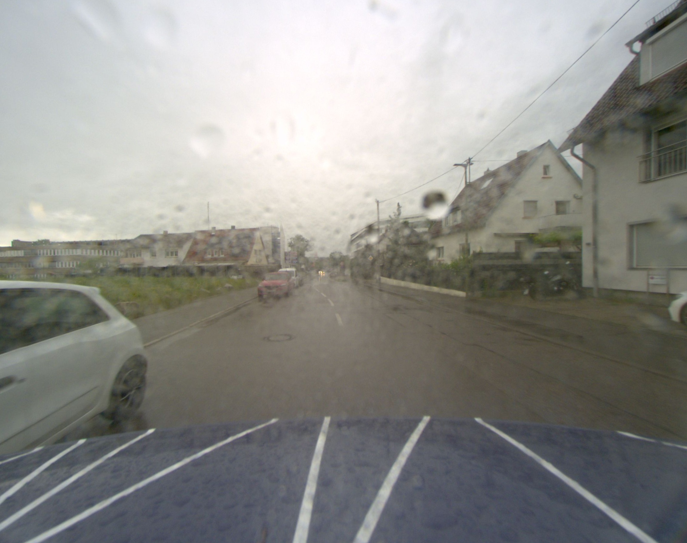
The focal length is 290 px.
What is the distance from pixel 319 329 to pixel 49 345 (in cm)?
598

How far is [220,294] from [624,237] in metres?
19.5

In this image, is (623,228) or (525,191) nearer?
(623,228)

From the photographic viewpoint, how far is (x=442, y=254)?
2733 centimetres

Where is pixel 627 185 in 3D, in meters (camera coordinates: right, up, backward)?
(9.56, 2.90, -10.50)

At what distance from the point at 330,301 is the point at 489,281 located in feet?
24.4

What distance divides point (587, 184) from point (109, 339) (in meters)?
15.5

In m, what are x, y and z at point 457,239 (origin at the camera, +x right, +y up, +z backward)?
(9.01, 2.54, -24.13)

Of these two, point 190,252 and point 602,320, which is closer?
point 602,320

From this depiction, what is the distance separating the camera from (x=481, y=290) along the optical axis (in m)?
14.9

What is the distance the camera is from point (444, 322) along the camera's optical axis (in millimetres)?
8732

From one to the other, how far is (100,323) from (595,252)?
1484cm

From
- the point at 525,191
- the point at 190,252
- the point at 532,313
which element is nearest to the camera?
the point at 532,313

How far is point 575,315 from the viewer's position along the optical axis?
8.71 metres

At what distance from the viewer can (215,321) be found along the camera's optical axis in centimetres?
981

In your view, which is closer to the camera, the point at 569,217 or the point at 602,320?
the point at 602,320

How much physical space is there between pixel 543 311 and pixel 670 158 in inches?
234

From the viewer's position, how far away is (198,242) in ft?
165

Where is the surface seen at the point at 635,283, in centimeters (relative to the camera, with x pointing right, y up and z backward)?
(966, -41, -1036)

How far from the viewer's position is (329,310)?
11.7 meters

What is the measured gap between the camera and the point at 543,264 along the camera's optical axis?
550 inches

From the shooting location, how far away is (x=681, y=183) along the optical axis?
902cm

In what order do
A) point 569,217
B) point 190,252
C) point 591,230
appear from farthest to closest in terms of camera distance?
point 190,252 → point 569,217 → point 591,230
